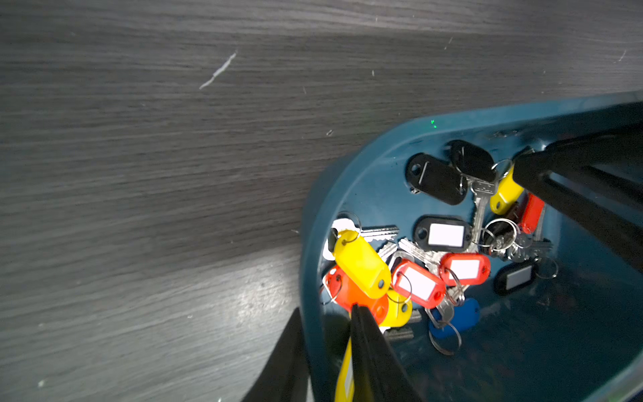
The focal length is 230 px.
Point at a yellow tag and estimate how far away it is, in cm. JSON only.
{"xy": [360, 261], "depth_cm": 11.6}
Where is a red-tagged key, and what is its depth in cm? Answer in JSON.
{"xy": [414, 281], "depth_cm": 13.5}
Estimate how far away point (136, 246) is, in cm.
10.5
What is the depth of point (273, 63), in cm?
11.3
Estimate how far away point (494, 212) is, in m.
0.158
